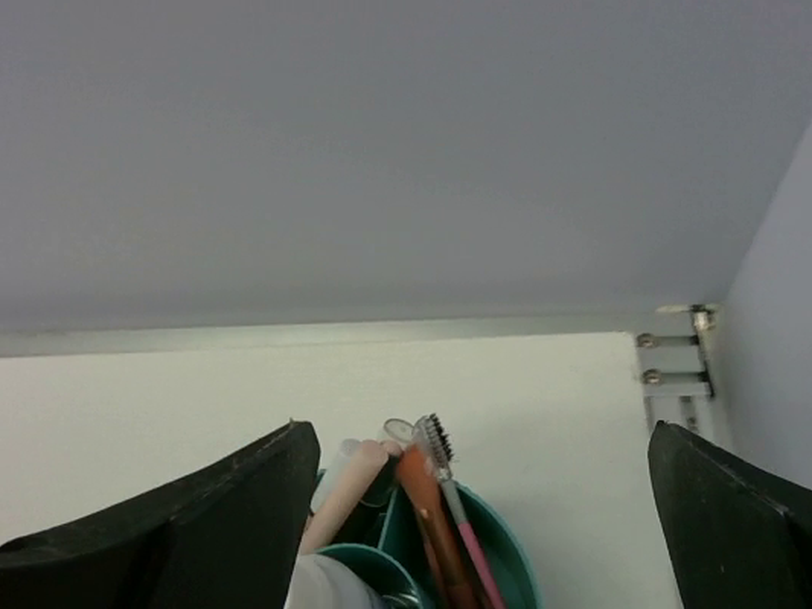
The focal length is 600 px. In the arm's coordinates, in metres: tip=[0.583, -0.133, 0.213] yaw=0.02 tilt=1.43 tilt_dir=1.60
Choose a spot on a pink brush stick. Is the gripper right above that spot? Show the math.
Pink brush stick: at (485, 574)
Spot straight below the gripper: (496, 571)
Gap right in the picture ~ -0.005 m
Gap up in the picture ~ -0.003 m
Picture right, in the arm's axes = (cos(yaw), sin(yaw)) = (cos(0.02), sin(0.02)) = (1.000, 0.020)
Picture up, in the arm's axes = (-sin(yaw), cos(yaw)) = (-0.020, 1.000)
Move = gap right * picture right + gap up * picture up = -0.005 * (1.000, 0.020) + (-0.003) * (-0.020, 1.000) = (-0.005, -0.003) m
Goal = tip + move = (0.583, -0.133) + (-0.005, -0.003) = (0.578, -0.136) m
Length of the move = sqrt((-0.005)**2 + (-0.003)**2) = 0.006 m
Lined up (within 0.02 m)? 0.006 < 0.02, so yes
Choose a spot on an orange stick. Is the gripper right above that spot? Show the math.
Orange stick: at (448, 553)
Spot straight below the gripper: (496, 571)
Gap right in the picture ~ -0.020 m
Gap up in the picture ~ 0.004 m
Picture right, in the arm's axes = (cos(yaw), sin(yaw)) = (cos(0.02), sin(0.02)) = (1.000, 0.020)
Picture up, in the arm's axes = (-sin(yaw), cos(yaw)) = (-0.020, 1.000)
Move = gap right * picture right + gap up * picture up = -0.020 * (1.000, 0.020) + 0.004 * (-0.020, 1.000) = (-0.020, 0.004) m
Goal = tip + move = (0.583, -0.133) + (-0.020, 0.004) = (0.563, -0.129) m
Length of the move = sqrt((-0.020)**2 + 0.004**2) = 0.02040 m
Lined up (within 0.02 m)? 0.02040 >= 0.02, so no
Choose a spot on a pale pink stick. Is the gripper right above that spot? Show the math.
Pale pink stick: at (340, 483)
Spot straight below the gripper: (496, 571)
Gap right in the picture ~ -0.062 m
Gap up in the picture ~ 0.023 m
Picture right, in the arm's axes = (cos(yaw), sin(yaw)) = (cos(0.02), sin(0.02)) = (1.000, 0.020)
Picture up, in the arm's axes = (-sin(yaw), cos(yaw)) = (-0.020, 1.000)
Move = gap right * picture right + gap up * picture up = -0.062 * (1.000, 0.020) + 0.023 * (-0.020, 1.000) = (-0.062, 0.022) m
Goal = tip + move = (0.583, -0.133) + (-0.062, 0.022) = (0.521, -0.111) m
Length of the move = sqrt((-0.062)**2 + 0.022**2) = 0.066 m
Lined up (within 0.02 m)? 0.066 >= 0.02, so no
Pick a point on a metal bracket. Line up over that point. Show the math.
Metal bracket: at (675, 361)
Spot straight below the gripper: (496, 571)
Gap right in the picture ~ 0.123 m
Gap up in the picture ~ 0.159 m
Picture right, in the arm's axes = (cos(yaw), sin(yaw)) = (cos(0.02), sin(0.02)) = (1.000, 0.020)
Picture up, in the arm's axes = (-sin(yaw), cos(yaw)) = (-0.020, 1.000)
Move = gap right * picture right + gap up * picture up = 0.123 * (1.000, 0.020) + 0.159 * (-0.020, 1.000) = (0.120, 0.161) m
Goal = tip + move = (0.583, -0.133) + (0.120, 0.161) = (0.703, 0.028) m
Length of the move = sqrt(0.120**2 + 0.161**2) = 0.201 m
Already lined up (within 0.02 m)? 0.201 >= 0.02, so no
